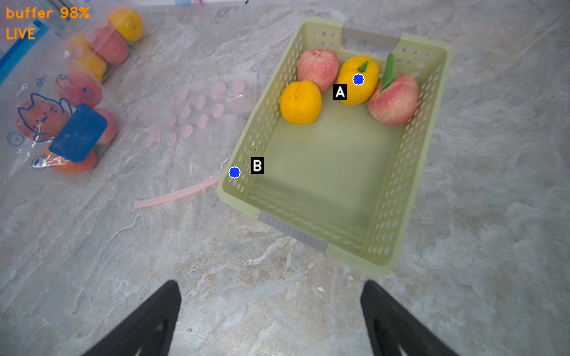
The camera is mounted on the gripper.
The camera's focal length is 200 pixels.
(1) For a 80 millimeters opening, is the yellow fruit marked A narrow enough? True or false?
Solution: True.
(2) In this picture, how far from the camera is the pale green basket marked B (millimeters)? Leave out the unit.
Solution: 273
